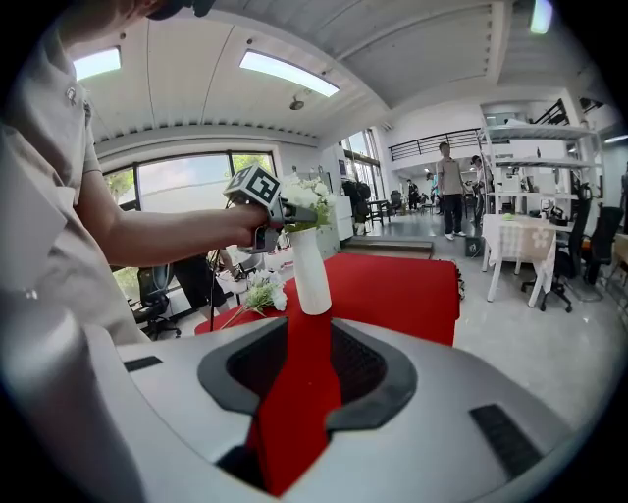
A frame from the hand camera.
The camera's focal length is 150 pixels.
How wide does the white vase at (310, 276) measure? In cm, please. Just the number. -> 7.9
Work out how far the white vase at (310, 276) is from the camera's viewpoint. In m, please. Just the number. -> 0.372
